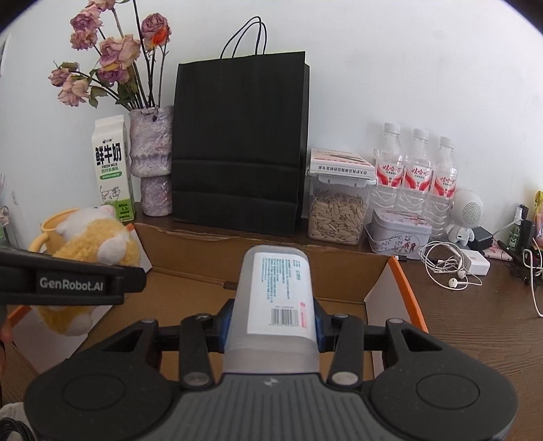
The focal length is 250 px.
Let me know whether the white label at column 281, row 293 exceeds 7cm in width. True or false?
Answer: False
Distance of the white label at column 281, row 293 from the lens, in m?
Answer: Approx. 0.111m
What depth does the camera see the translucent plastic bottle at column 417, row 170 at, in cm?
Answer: Approx. 41.0cm
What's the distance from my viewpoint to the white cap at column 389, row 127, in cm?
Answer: Approx. 40.6cm
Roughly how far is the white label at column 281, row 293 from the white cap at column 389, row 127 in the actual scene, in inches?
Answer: Approx. 17.4in
